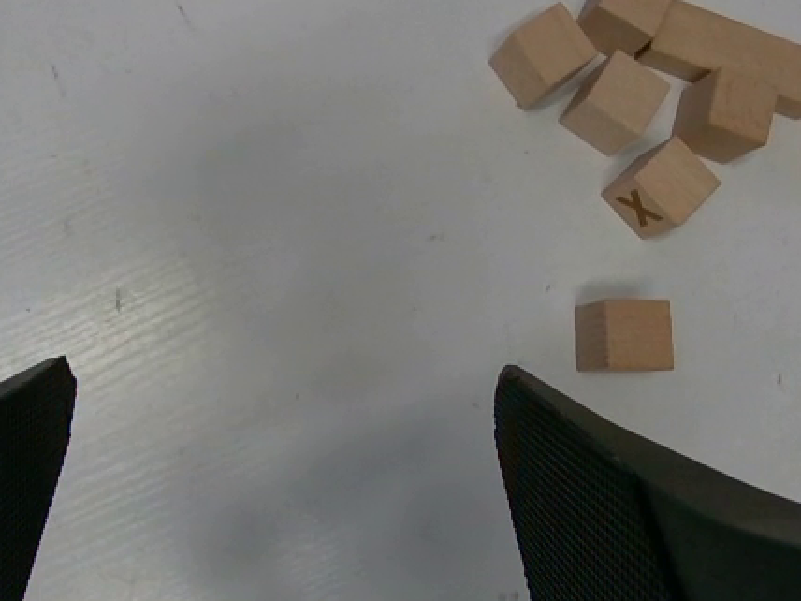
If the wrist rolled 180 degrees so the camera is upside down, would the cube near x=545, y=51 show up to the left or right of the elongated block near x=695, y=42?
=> right
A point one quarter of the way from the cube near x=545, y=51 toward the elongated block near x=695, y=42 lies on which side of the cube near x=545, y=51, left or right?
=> right
